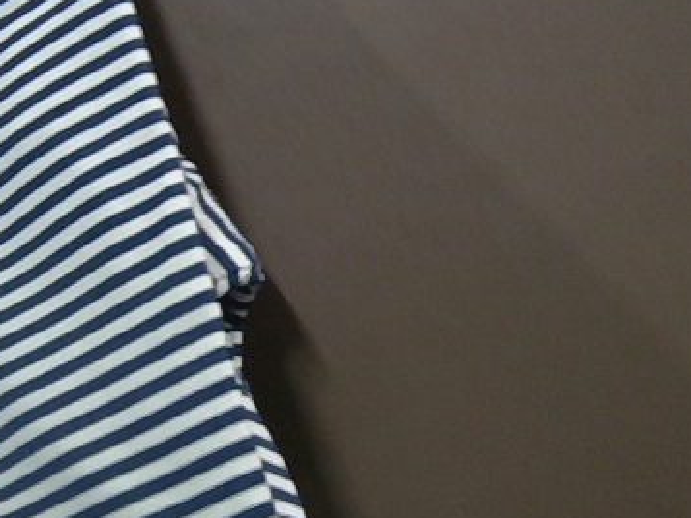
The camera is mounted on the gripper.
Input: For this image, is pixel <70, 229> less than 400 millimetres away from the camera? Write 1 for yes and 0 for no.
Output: 1
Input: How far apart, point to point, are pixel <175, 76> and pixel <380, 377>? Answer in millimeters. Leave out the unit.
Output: 97
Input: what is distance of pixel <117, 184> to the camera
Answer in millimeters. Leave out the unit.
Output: 227
